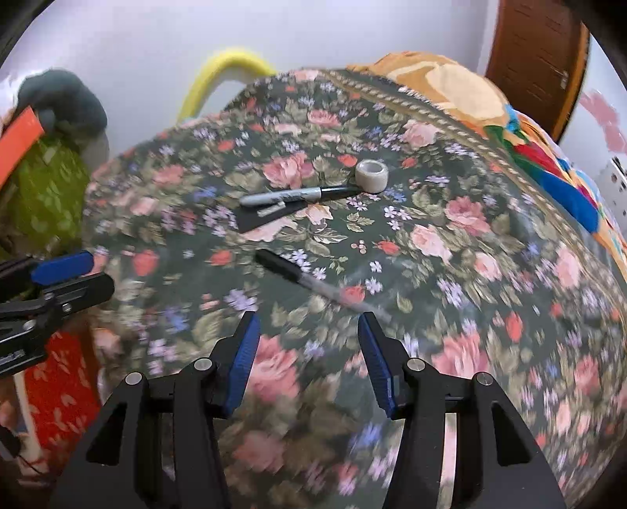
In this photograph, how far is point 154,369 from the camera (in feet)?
0.524

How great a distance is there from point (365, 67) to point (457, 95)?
0.221m

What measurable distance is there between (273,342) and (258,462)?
0.096m

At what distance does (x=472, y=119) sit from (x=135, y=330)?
56.1 centimetres

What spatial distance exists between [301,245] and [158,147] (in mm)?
279

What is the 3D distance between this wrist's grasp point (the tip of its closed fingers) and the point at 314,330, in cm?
5.5

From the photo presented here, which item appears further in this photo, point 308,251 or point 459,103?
point 459,103

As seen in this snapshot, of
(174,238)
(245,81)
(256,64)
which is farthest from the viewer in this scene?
(245,81)

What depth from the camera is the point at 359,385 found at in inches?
6.03

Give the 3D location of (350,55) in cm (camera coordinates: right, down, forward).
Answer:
(23.4, -106.2, 91.6)

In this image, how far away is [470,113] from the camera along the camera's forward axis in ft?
0.984

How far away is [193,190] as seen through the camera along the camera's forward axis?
9.22 inches

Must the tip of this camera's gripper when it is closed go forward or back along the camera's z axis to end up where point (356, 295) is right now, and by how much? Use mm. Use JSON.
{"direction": "forward", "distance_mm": 66}

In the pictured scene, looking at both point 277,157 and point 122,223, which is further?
point 277,157

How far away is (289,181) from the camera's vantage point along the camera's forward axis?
0.253m

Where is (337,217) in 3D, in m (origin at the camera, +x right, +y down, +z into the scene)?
(0.032, -0.042, 0.243)

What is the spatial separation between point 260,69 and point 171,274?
0.972 m

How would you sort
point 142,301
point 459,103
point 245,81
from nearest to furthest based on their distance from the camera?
point 142,301 < point 459,103 < point 245,81

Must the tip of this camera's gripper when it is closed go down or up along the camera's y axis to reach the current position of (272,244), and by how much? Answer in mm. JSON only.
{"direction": "up", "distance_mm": 51}

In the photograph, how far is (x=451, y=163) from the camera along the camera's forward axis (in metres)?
0.250

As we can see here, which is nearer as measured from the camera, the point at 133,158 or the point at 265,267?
the point at 265,267

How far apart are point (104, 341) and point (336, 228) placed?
0.886 ft

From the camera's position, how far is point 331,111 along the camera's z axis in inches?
14.21

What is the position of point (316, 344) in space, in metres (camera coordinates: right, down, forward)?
(0.008, 0.064, 0.174)

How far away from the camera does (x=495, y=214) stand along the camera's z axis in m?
0.215

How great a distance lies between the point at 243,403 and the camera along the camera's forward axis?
0.490 ft

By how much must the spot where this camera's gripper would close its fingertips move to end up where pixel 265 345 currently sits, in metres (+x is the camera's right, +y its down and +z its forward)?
(-0.032, 0.030, 0.046)
